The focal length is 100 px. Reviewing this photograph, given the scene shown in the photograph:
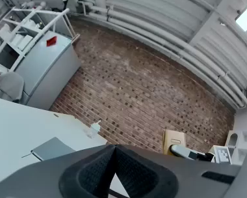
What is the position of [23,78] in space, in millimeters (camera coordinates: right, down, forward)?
(-1252, -253, 862)

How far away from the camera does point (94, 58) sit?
1.672 metres

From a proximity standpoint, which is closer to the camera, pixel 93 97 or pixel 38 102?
pixel 38 102

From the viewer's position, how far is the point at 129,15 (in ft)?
4.569

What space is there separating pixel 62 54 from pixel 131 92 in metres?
1.147

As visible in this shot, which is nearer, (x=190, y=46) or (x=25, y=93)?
(x=25, y=93)

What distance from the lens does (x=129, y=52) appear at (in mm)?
1759

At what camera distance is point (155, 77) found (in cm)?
168.6

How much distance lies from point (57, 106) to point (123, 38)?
1.825 m

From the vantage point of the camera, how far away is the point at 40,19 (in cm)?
130.0

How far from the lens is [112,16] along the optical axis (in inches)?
62.46

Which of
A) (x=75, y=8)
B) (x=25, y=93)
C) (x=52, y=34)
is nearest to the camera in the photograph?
(x=25, y=93)

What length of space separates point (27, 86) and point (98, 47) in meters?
1.402

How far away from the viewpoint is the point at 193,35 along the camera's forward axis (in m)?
1.321

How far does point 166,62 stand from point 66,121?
6.336ft

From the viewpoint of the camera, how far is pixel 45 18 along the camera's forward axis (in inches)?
49.11

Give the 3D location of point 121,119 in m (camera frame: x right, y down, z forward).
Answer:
(-0.032, 0.313, 1.485)

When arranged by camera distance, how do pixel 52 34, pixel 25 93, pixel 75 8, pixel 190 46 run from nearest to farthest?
pixel 25 93 < pixel 52 34 < pixel 190 46 < pixel 75 8

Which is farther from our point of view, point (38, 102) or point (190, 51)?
point (190, 51)

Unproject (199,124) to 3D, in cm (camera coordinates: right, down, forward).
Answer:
(140.3, 47.7, 158.1)

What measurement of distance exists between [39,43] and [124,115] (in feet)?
5.400

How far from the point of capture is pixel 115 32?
6.083 feet

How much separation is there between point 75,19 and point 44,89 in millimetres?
2065
